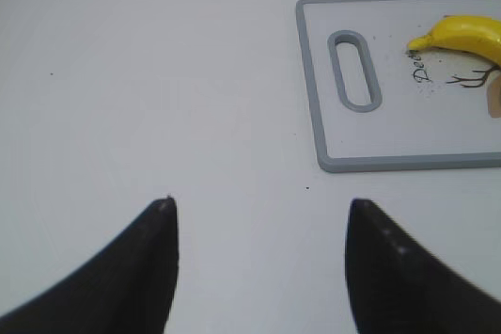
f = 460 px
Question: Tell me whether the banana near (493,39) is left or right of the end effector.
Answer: right

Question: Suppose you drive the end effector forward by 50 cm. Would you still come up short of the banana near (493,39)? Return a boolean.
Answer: false

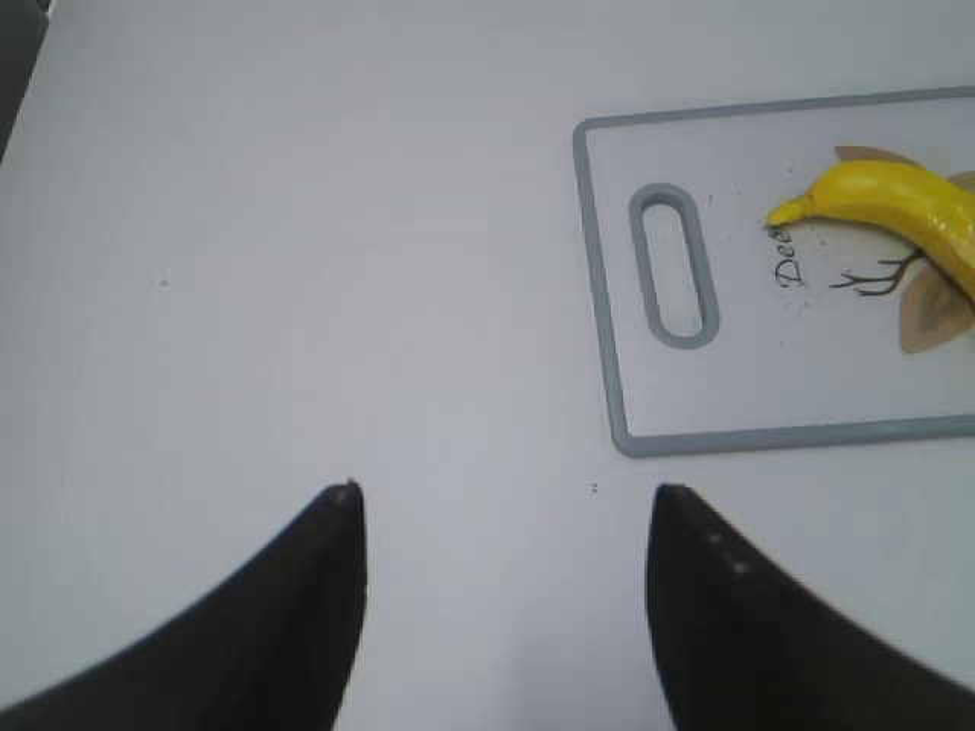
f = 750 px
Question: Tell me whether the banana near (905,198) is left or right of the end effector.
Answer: right

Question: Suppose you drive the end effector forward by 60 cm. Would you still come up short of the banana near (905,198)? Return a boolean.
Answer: false

